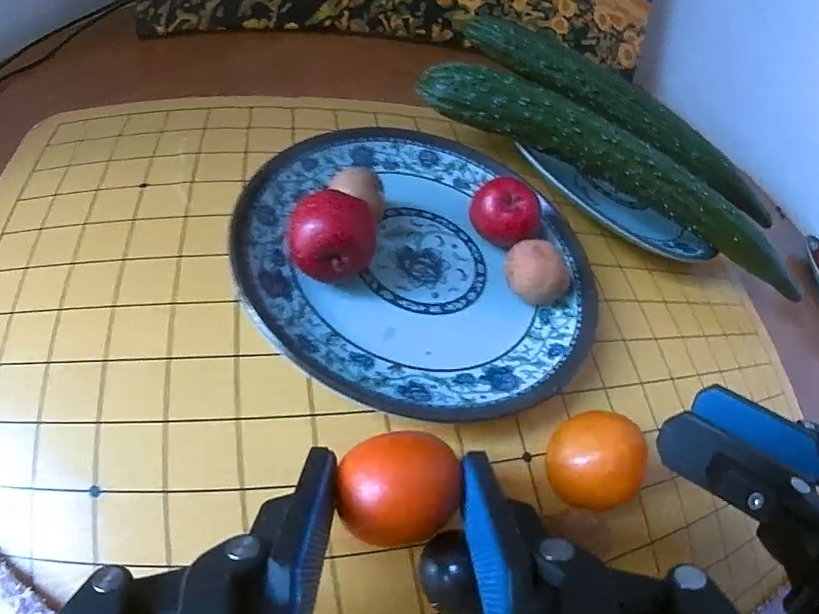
(1) Which side should I shove the orange fruit seen at (595, 459) from, right or left, so it slides out of the frame across the more distant side edge?
[A] left
[B] right
Solution: B
(2) Which side of the image centre has room free of the orange fruit seen at (595, 459), left or right?
[A] left
[B] right
Solution: A
(3) Turn the image upside down: which of the orange fruit seen at (595, 459) or the red apple seen at (332, 226) would now appear higher?
[A] the orange fruit
[B] the red apple
Solution: A
